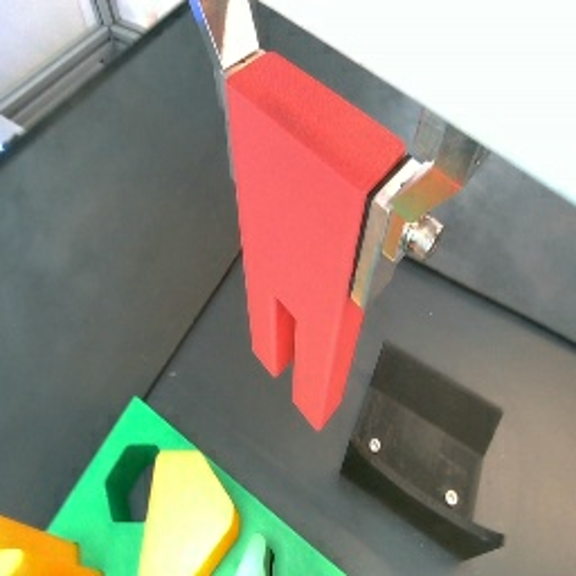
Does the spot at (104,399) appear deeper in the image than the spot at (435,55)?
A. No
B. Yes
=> B
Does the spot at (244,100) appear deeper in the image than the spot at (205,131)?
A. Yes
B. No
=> B
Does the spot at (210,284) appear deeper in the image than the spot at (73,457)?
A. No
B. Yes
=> B
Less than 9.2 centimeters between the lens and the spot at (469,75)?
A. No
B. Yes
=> B
